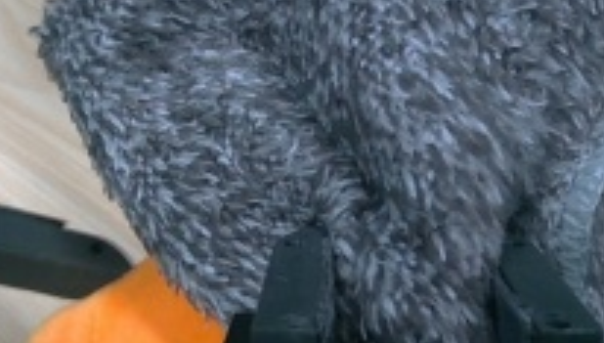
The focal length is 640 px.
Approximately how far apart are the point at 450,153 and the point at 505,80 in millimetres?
27

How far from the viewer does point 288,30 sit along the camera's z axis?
13.6 cm

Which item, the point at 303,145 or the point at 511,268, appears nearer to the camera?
the point at 511,268

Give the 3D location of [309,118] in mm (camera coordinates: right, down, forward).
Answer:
(2, -10, 121)

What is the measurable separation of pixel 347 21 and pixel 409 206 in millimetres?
47

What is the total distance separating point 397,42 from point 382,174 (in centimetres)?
3.2

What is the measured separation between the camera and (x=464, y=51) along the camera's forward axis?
0.392 feet

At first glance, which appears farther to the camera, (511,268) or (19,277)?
(19,277)

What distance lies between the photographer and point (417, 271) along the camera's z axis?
0.291ft

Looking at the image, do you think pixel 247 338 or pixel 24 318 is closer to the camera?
pixel 247 338

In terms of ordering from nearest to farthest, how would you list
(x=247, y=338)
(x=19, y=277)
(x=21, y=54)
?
(x=247, y=338) → (x=19, y=277) → (x=21, y=54)

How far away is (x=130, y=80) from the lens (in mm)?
130

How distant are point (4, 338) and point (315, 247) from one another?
7.07 inches

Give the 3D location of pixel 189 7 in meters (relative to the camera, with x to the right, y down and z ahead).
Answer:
(-0.024, -0.036, 0.146)

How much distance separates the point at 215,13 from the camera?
14.5 cm

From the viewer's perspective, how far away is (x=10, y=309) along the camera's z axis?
235 millimetres

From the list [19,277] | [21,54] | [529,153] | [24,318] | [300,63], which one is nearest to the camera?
[529,153]

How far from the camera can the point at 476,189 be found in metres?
0.09

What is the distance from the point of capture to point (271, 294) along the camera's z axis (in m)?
0.08

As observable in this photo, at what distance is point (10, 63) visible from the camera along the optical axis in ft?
1.01

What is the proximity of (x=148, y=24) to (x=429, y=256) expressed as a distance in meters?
0.09

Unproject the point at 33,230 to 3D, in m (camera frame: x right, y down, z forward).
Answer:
(-0.064, 0.014, 0.156)
